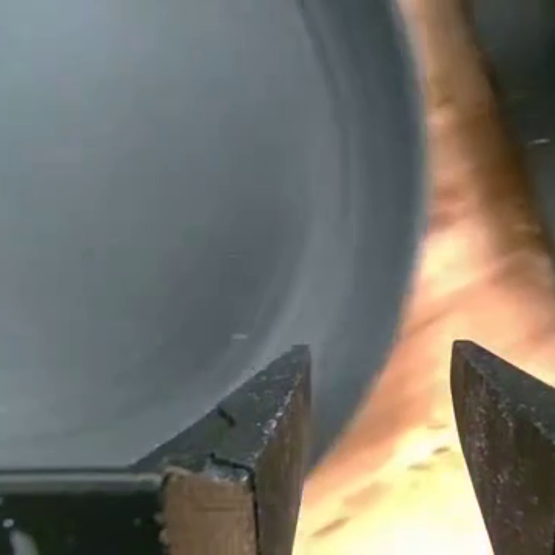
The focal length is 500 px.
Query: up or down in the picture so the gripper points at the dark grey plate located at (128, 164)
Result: Up, toward the dark grey plate located at (128, 164).
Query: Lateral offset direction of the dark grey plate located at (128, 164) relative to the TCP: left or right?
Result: Left, judging by the image.
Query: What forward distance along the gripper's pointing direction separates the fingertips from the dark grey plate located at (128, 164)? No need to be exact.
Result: That'd be 3 cm.
